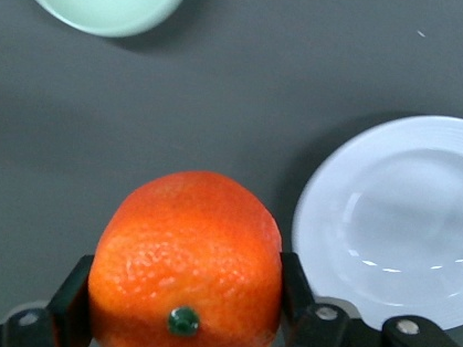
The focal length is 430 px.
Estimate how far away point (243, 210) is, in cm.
14.8
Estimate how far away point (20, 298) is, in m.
0.474
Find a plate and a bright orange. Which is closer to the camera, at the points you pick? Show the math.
Plate: pixel (421, 219), depth ≈ 41.0 cm
Bright orange: pixel (190, 241), depth ≈ 12.9 cm
Comparison: 12.9 < 41.0
Closer to the camera: bright orange
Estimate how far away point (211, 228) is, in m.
0.133
